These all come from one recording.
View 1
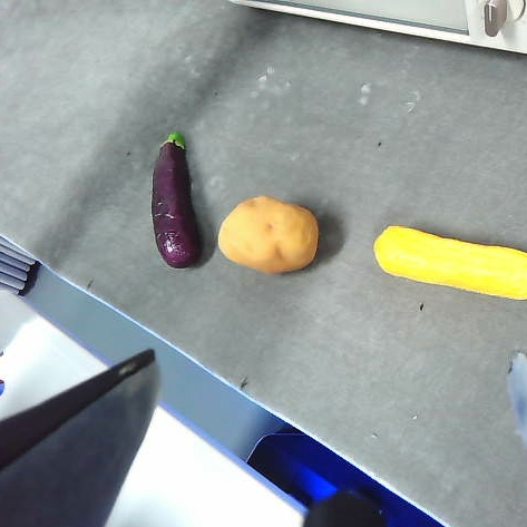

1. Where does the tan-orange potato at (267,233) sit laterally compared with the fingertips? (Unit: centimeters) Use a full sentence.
The lateral offset of the tan-orange potato at (267,233) from the gripper fingertips is 5.5 cm to the left.
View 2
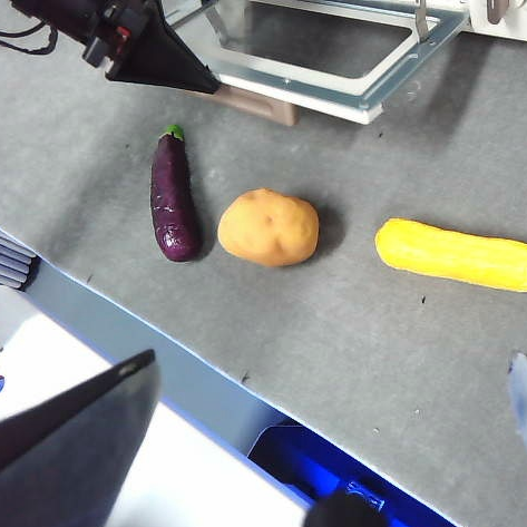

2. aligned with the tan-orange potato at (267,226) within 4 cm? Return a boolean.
false
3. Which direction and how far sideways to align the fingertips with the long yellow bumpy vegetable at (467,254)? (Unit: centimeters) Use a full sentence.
I need to move sideways to line up with the long yellow bumpy vegetable at (467,254), and the move is 9.4 cm to the right.
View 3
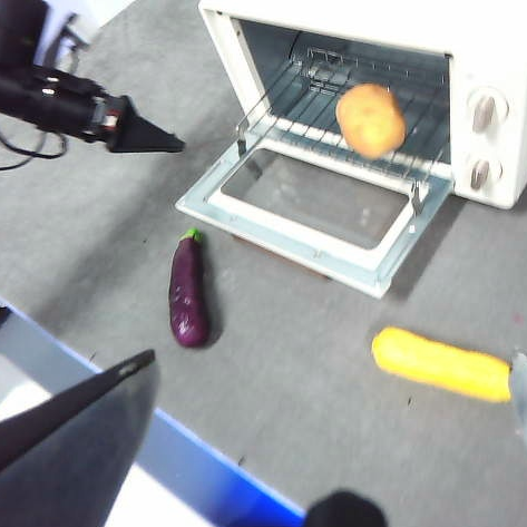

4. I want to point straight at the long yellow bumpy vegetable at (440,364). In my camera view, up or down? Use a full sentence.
Aiming the end effector at the long yellow bumpy vegetable at (440,364) requires, in the camera image, a move down.
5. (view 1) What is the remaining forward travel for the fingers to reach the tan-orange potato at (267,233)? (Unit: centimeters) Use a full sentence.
For the fingertips to be even with the tan-orange potato at (267,233), the arm must advance 27.2 cm.
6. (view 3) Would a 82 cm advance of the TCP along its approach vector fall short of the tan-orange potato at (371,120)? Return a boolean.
false
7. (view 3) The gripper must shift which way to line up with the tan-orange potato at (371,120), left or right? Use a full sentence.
To reach the tan-orange potato at (371,120), the hand has to go right.
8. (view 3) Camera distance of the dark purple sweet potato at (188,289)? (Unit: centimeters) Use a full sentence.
Seen from the camera, the dark purple sweet potato at (188,289) lies at a depth of 53.7 cm.
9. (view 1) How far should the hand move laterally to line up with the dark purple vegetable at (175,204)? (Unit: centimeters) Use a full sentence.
Lining my fingers up with the dark purple vegetable at (175,204) takes a sideways move of 15.2 cm to the left.
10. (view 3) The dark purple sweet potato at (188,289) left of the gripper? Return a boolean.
true
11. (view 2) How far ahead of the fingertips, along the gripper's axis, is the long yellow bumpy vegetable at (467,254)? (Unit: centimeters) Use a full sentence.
Projected onto the approach axis, the distance from the fingertips to the long yellow bumpy vegetable at (467,254) comes to 22.0 cm.
